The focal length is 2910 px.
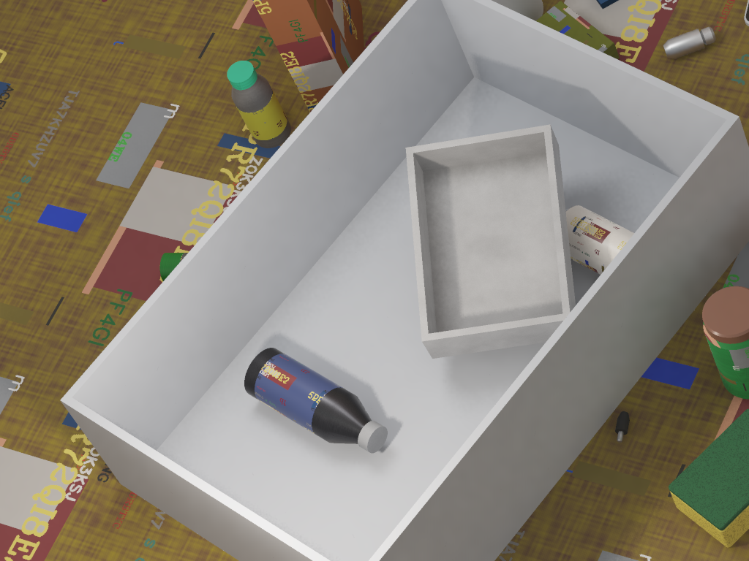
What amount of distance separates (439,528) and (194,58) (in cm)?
80.1

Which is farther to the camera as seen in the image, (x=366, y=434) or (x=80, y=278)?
(x=80, y=278)

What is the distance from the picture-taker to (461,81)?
3.155 metres

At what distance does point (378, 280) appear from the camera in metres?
3.055

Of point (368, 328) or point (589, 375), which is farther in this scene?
point (368, 328)

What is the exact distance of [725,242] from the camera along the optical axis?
291.4 centimetres

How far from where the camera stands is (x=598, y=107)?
9.878 ft

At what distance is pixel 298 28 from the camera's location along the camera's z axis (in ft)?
9.963

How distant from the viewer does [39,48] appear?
11.105ft

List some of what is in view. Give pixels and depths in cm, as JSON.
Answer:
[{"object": "bin", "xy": [490, 241], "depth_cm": 297.0}]

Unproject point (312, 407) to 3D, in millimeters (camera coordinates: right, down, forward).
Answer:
(-62, 128, 2925)

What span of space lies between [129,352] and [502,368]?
37.6 centimetres

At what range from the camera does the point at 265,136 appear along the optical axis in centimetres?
318.4

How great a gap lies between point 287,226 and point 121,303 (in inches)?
9.06

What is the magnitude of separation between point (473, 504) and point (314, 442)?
265mm

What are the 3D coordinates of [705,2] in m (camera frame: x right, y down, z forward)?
(0.356, -0.300, 3.139)

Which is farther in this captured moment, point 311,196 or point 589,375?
point 311,196

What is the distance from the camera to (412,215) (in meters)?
2.946
